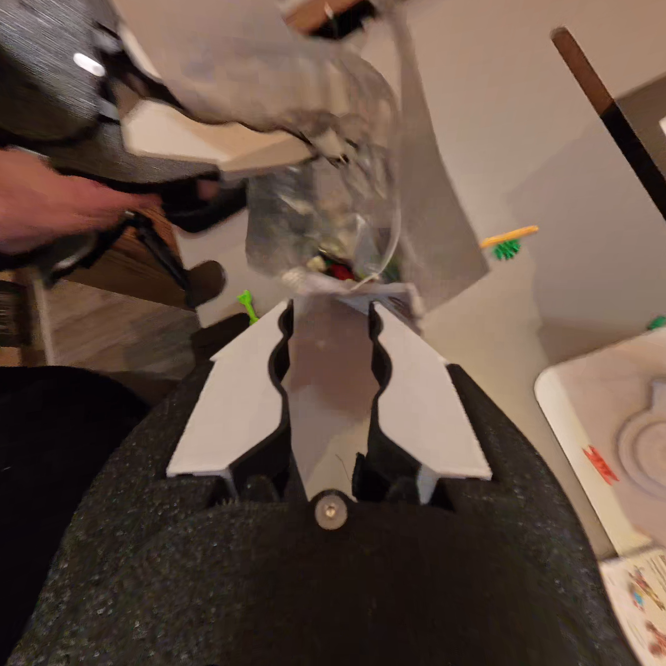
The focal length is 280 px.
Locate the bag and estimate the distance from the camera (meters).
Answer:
(324, 202), 0.172 meters

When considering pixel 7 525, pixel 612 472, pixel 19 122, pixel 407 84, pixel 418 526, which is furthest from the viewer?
pixel 612 472

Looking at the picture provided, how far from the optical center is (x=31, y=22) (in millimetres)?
114

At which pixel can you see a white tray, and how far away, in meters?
(562, 432), 0.306 meters

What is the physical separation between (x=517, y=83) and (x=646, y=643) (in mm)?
622

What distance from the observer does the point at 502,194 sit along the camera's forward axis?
34.7cm

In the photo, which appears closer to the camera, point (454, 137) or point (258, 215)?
point (258, 215)

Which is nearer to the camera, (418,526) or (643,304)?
(418,526)

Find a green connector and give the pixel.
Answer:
[506, 250]

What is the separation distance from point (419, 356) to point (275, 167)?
14.6 centimetres

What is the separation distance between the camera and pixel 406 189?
5.86 inches

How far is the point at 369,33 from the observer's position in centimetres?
40.8

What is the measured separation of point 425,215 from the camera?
155 mm

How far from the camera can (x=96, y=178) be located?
0.133 metres

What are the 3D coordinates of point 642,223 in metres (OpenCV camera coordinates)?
(0.343, -0.121, 0.309)

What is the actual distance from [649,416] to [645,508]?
92mm

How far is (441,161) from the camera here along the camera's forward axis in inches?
5.88

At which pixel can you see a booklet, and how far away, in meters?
[641,594], 0.273 meters

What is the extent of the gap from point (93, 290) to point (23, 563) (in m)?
1.828

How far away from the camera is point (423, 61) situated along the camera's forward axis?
15.18 inches

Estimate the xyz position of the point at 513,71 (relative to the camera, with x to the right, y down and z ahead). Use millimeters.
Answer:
(230, -333, 356)
